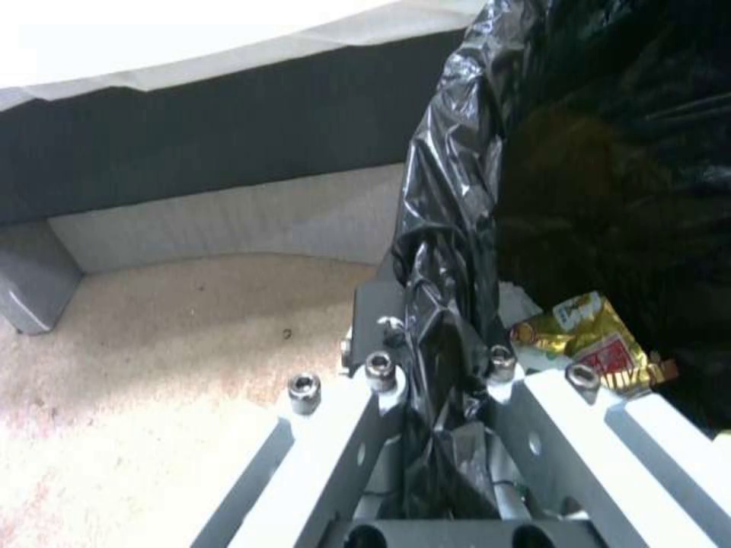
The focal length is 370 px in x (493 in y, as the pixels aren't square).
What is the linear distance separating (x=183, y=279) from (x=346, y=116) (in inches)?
17.86

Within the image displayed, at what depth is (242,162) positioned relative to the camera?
1.591 ft

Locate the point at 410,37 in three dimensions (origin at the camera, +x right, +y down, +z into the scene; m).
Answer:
(0.051, -0.193, 0.398)

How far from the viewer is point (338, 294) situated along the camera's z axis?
0.650 metres

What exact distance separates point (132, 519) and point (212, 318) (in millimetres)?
256

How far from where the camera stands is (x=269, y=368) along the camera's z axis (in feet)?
1.899

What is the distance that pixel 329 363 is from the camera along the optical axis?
0.571 metres

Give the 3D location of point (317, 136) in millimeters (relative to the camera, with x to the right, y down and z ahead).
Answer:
(-56, -133, 466)

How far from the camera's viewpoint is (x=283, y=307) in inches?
25.60

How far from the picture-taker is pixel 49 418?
22.72 inches

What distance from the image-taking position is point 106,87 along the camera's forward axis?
1.308ft

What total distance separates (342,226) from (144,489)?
40.6cm

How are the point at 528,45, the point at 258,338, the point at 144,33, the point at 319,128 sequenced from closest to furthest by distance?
the point at 528,45 < the point at 144,33 < the point at 319,128 < the point at 258,338

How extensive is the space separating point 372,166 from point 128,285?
54.6cm

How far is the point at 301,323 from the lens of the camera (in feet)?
2.046

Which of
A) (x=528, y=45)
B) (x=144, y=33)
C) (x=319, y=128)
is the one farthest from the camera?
(x=319, y=128)

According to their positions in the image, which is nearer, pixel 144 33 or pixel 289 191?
pixel 144 33

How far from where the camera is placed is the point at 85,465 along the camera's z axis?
1.724 feet

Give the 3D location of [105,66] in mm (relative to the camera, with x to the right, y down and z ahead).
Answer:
(-258, -159, 369)

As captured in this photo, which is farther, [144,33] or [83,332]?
[83,332]

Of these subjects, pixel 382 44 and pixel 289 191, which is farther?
pixel 289 191

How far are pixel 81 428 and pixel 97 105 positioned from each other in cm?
37.2

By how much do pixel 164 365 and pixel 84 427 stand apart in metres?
0.124
